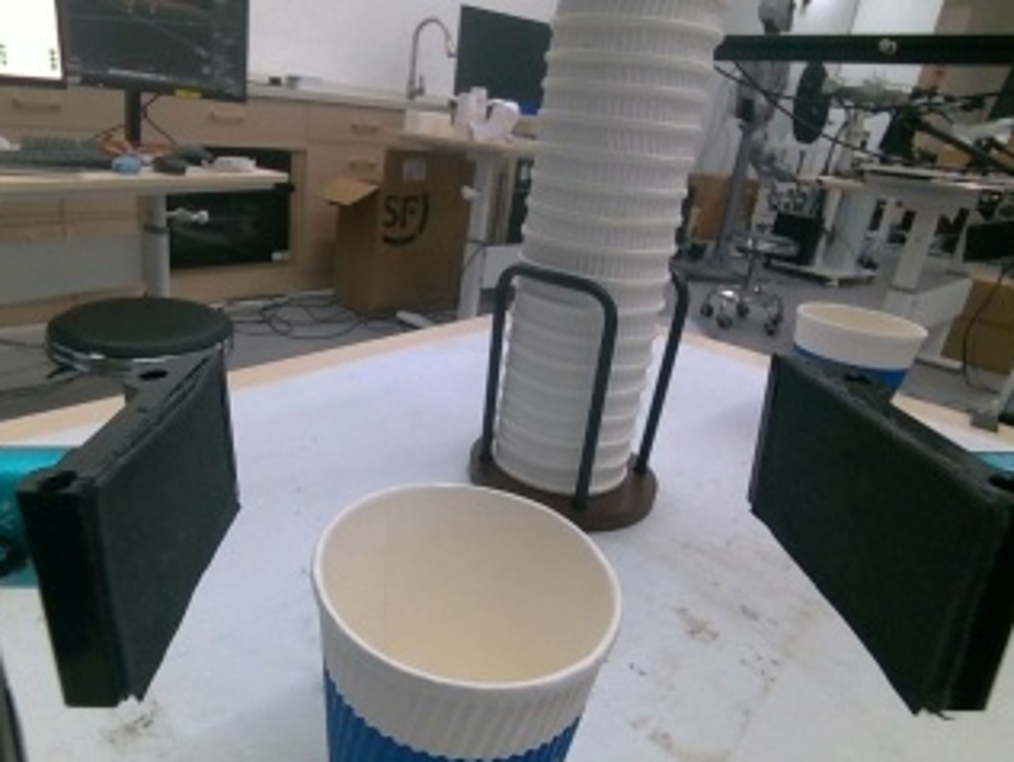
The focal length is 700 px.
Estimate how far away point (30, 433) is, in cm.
39.8
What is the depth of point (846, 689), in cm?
27.1
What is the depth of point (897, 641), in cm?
7.5
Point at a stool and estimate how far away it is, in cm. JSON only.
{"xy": [119, 334], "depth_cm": 117.0}
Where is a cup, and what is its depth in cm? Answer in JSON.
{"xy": [468, 590], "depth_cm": 20.4}
